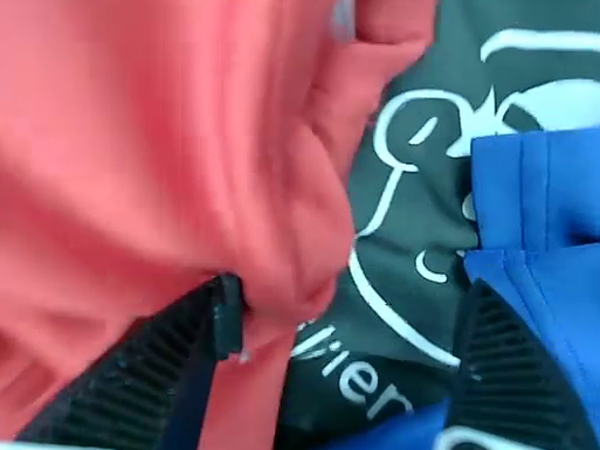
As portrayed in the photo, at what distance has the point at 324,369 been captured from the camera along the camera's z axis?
7.27 inches

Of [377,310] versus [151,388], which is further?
[377,310]

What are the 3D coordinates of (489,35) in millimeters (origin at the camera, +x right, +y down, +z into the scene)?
(57, -57, 164)

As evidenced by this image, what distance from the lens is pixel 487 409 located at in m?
0.096

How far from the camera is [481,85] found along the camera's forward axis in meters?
0.167

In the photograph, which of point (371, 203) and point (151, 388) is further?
point (371, 203)

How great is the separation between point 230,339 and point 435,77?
0.100 meters

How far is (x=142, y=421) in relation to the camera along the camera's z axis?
0.086 m

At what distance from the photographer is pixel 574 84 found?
6.76 inches

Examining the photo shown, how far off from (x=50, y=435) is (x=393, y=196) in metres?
0.137

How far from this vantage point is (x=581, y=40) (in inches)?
6.63

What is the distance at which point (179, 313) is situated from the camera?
11.3cm

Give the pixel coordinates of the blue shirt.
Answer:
[579,258]

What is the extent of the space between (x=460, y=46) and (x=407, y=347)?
0.326ft

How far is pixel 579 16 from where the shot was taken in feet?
0.546

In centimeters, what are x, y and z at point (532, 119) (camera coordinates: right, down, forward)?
(7.3, -3.3, 17.3)

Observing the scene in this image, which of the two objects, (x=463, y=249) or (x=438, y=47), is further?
(x=463, y=249)

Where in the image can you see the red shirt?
(111, 105)
